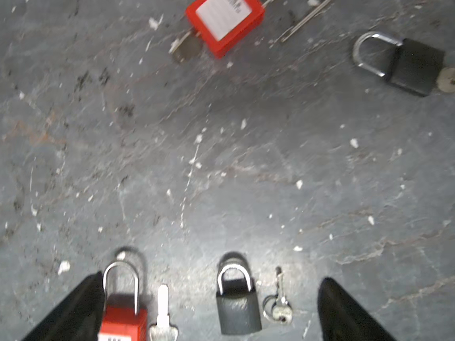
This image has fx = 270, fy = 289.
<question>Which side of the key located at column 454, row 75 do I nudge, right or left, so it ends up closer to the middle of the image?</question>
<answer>Right</answer>
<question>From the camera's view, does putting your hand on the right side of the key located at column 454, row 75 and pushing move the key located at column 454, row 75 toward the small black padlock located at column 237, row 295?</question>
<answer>Yes</answer>
